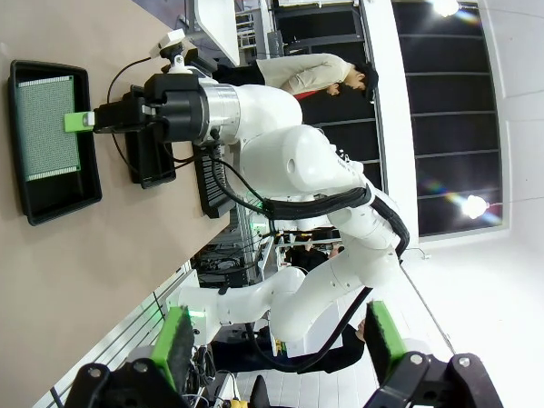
The range offset of the surface at [511, 303] beyond the surface at [218, 400] is 210 cm.
In camera coordinates, the surface at [486, 256] has a depth of 434 cm.
From where the picture was taken, the surface at [411, 102] is about 478 cm away.
